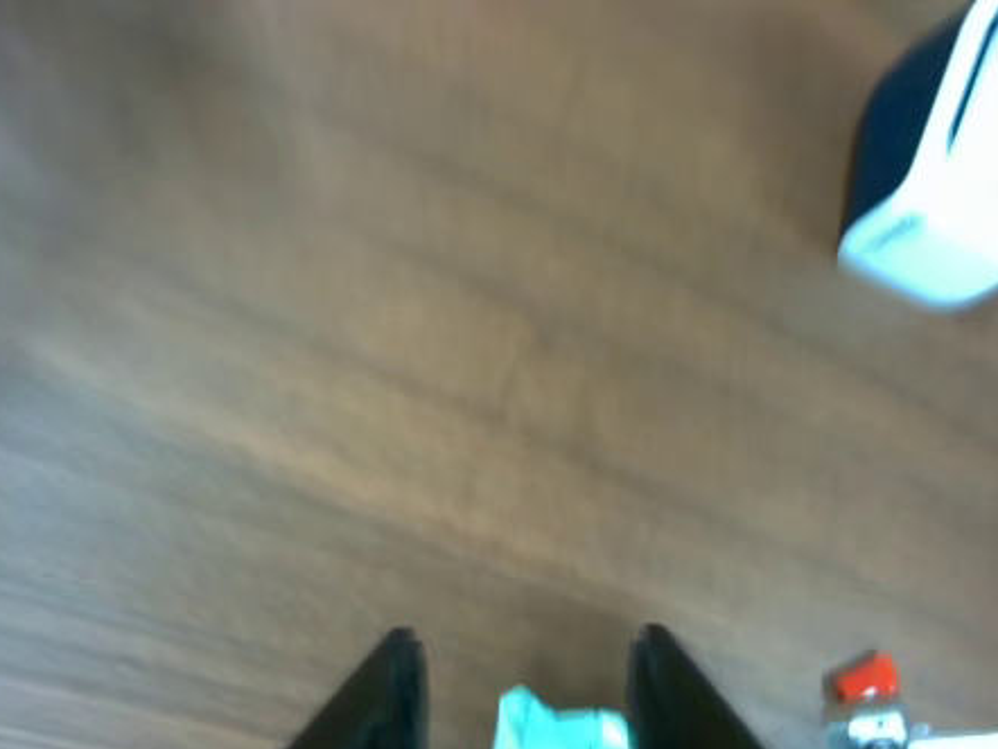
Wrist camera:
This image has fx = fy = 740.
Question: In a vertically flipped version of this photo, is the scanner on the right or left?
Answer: Right

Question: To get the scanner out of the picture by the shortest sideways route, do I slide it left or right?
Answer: Right

